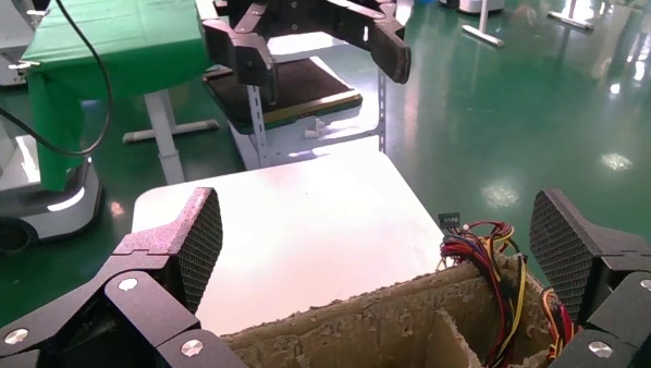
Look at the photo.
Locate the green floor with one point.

(640, 102)

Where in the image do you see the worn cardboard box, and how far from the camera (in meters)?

(391, 327), 0.46 m

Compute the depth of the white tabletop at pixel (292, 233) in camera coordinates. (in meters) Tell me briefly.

It's 0.93 m away.

